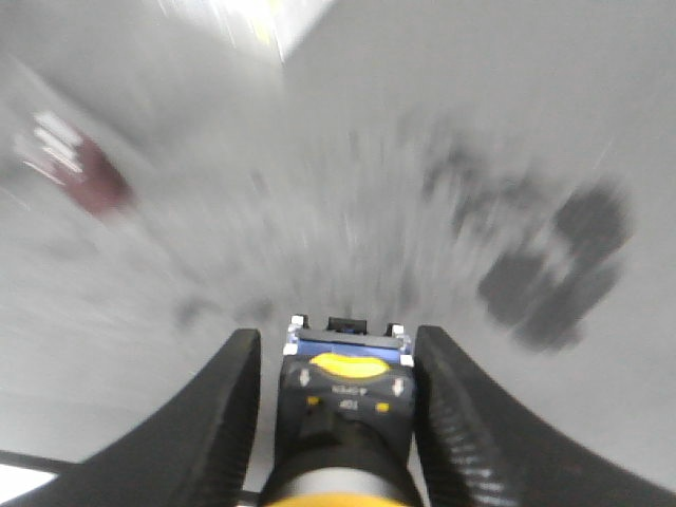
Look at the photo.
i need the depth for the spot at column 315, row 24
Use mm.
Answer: Somewhere near 378 millimeters.
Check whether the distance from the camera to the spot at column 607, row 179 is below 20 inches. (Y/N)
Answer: Y
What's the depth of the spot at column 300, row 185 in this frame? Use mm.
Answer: It's roughly 314 millimeters from the lens.
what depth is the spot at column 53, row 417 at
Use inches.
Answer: Somewhere near 10.2 inches.
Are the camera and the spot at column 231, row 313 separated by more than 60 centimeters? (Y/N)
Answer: N
